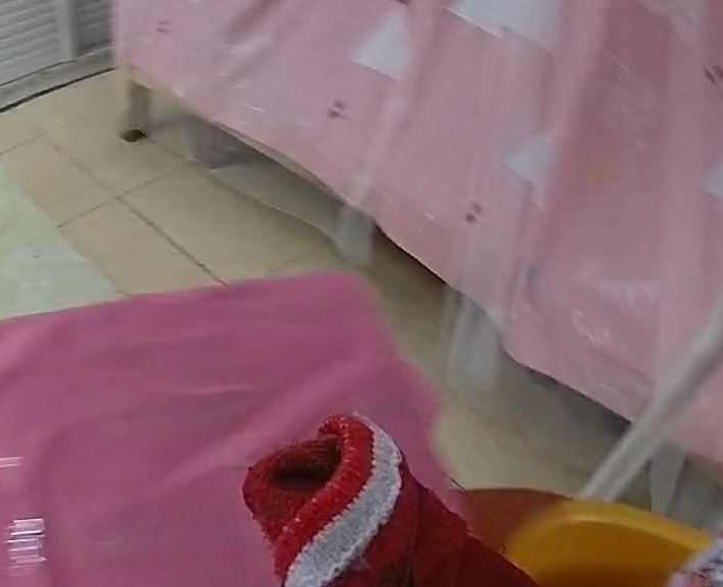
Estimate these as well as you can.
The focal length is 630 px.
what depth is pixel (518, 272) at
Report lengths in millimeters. 1026 mm.
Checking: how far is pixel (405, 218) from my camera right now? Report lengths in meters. 1.170 m.
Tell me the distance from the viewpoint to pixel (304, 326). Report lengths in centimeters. 28.8 cm.
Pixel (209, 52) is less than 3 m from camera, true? Yes.
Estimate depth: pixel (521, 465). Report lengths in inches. 44.9 in.
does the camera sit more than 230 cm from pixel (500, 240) No.
